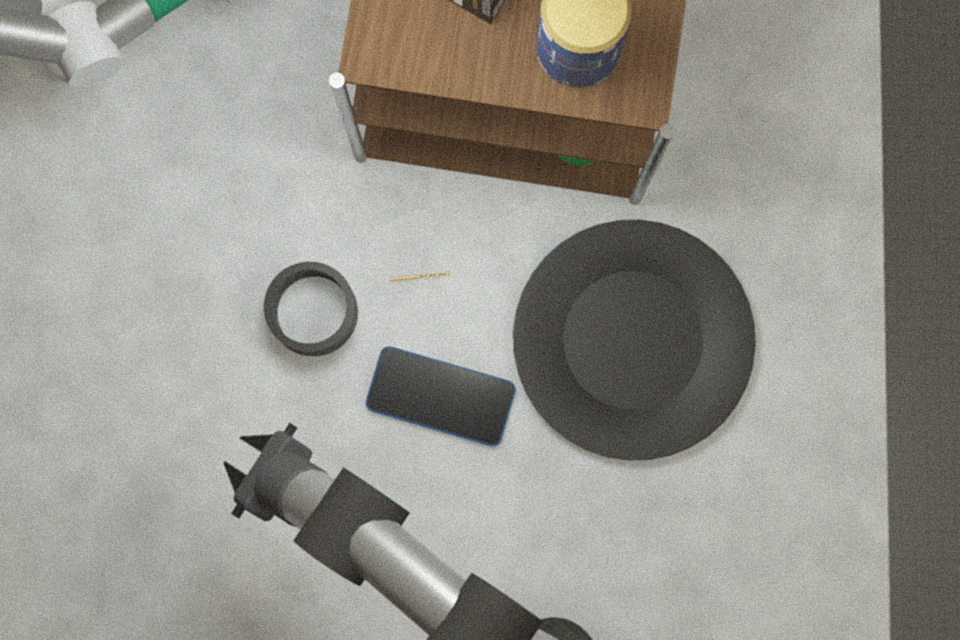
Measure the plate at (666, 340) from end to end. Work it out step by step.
Actual size ≈ 25.1 cm
Endpoints: (513, 340), (755, 340)
Size in pixels = 755 - 513 = 242 px
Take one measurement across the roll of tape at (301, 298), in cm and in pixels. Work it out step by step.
Actual size ≈ 9.9 cm
Endpoints: (277, 274), (345, 342)
Size in pixels = sqrt((345 - 277)^2 + (342 - 274)^2) = 96 px
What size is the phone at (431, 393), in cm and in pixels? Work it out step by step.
Actual size ≈ 14.6 cm
Endpoints: (373, 376), (508, 416)
Size in pixels = sqrt((508 - 373)^2 + (416 - 376)^2) = 141 px
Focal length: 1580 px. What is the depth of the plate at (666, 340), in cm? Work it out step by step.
Depth = focal length * actual size / size in pixels = 1580 * 25.1 / 242 = 163.9 cm
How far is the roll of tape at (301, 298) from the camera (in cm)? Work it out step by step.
Depth = focal length * actual size / size in pixels = 1580 * 9.9 / 96 = 162.9 cm
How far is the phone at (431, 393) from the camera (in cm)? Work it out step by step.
Depth = focal length * actual size / size in pixels = 1580 * 14.6 / 141 = 163.6 cm
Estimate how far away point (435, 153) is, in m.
1.68
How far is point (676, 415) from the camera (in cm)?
163.7
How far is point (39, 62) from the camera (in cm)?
169.6
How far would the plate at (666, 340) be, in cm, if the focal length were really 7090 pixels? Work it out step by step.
Depth = focal length * actual size / size in pixels = 7090 * 25.1 / 242 = 735.4 cm
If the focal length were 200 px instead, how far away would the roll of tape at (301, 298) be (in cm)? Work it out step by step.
Depth = focal length * actual size / size in pixels = 200 * 9.9 / 96 = 20.6 cm
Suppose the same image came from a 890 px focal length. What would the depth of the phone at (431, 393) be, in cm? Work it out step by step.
Depth = focal length * actual size / size in pixels = 890 * 14.6 / 141 = 92.2 cm
